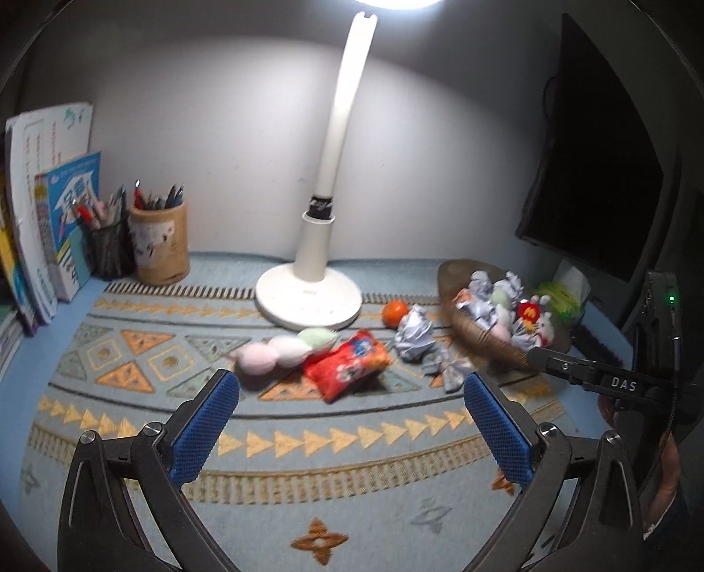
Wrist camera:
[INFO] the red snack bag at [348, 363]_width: 4.5cm
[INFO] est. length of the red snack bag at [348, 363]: 8.4cm
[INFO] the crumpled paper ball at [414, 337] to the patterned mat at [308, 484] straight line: 20.6cm
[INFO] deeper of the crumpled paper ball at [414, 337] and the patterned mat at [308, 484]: the crumpled paper ball
